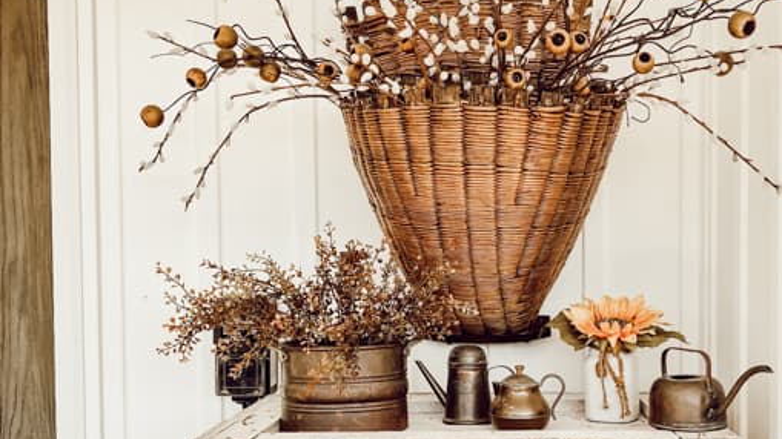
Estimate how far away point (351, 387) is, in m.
1.366
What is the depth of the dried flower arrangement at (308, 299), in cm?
136.2
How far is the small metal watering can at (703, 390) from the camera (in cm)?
135.7
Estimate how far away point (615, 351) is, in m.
1.435
